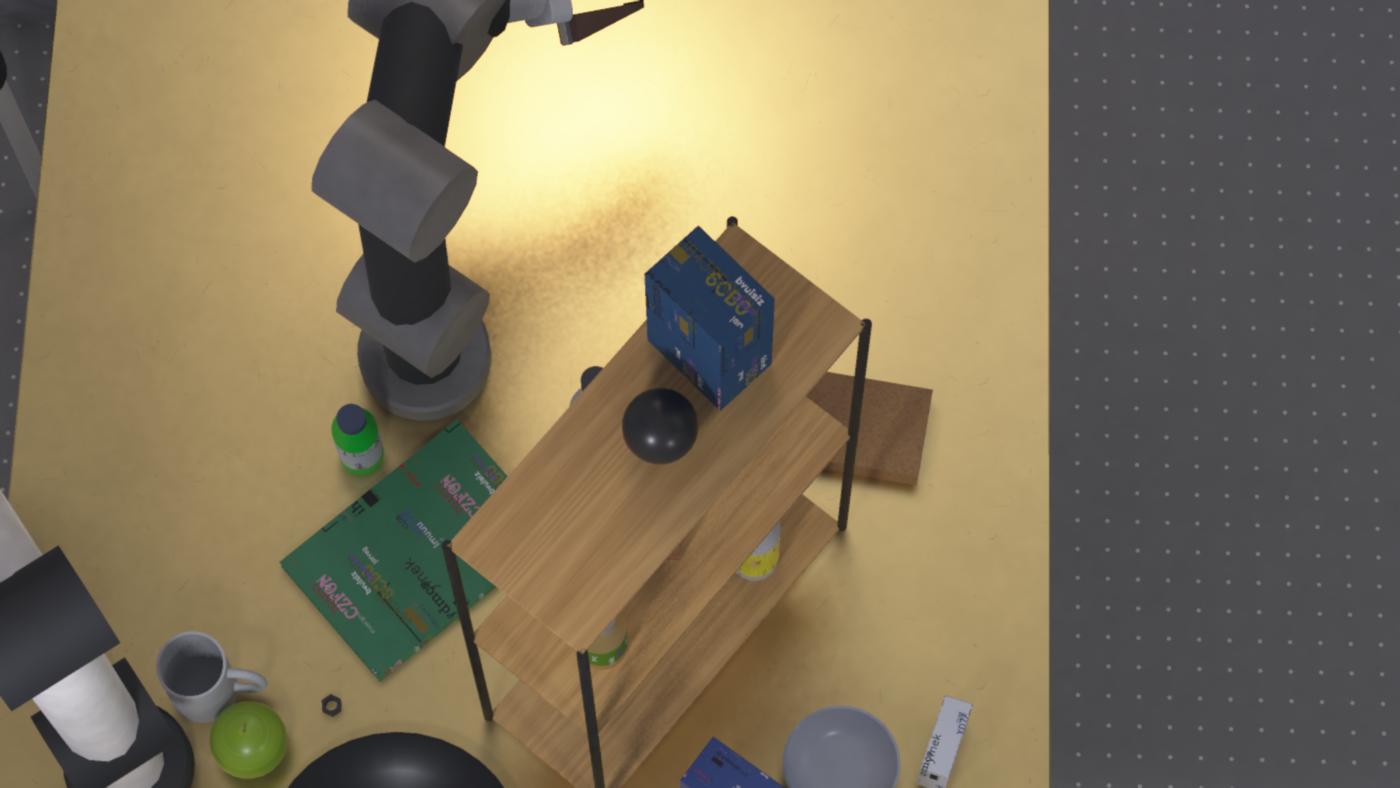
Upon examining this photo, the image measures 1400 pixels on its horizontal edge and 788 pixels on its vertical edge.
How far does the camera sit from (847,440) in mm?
3489

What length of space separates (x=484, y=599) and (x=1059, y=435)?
119.8 centimetres

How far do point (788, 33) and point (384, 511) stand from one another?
699 mm

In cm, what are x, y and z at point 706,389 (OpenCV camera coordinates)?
(0.6, -0.4, 315.1)

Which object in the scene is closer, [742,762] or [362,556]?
[742,762]

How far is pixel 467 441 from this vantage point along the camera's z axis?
149.66 inches

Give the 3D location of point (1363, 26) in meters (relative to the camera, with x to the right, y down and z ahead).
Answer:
(0.903, -0.500, 4.912)

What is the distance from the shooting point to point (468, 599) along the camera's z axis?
3.746 metres

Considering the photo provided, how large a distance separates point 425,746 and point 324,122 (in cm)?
71.3

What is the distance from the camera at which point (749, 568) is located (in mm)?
3719

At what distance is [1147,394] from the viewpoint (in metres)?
4.742

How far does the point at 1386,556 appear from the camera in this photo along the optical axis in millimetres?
4670

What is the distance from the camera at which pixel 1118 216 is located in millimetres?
4824

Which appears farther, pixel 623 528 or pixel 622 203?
pixel 622 203

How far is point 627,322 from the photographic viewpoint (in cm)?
386.0

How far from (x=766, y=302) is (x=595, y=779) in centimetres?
70.4

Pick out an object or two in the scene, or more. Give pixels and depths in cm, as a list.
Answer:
- nut (336, 709): 371.3 cm
- mug (201, 676): 373.1 cm

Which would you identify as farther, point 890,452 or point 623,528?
point 890,452
